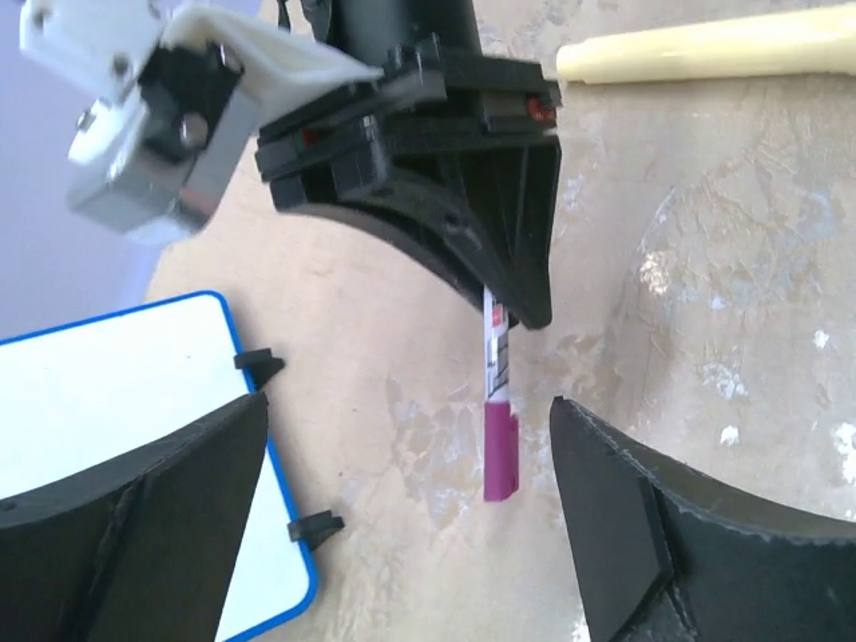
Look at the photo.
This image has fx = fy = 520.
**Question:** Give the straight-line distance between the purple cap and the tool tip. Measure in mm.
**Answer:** 76 mm

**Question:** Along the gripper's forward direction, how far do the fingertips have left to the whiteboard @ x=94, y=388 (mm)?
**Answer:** 160 mm

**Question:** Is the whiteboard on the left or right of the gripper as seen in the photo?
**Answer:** left

